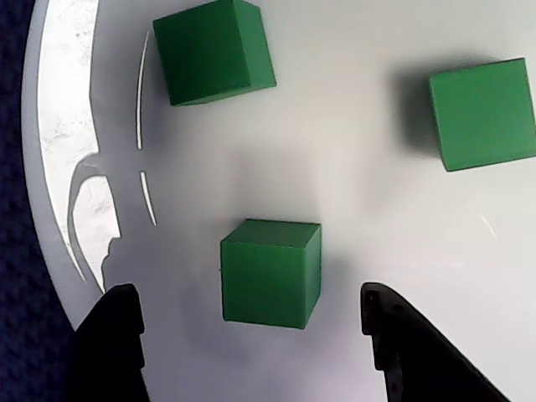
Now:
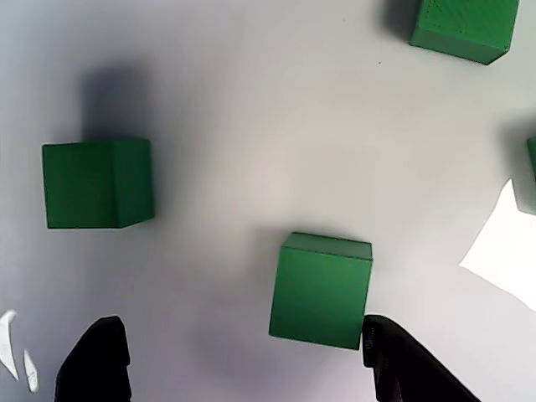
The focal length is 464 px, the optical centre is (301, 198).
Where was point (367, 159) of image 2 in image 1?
[484, 38]
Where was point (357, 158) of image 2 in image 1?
[475, 38]
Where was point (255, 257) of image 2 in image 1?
[398, 147]
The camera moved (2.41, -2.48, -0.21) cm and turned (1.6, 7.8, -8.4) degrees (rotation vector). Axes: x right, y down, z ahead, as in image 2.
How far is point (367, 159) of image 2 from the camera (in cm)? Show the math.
In image 1: (484, 38)
Lens distortion: too large to triangulate
Depth by eye ≈ 12.3 cm
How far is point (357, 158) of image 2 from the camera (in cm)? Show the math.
In image 1: (475, 38)
Lens distortion: too large to triangulate
Depth by eye ≈ 12.3 cm
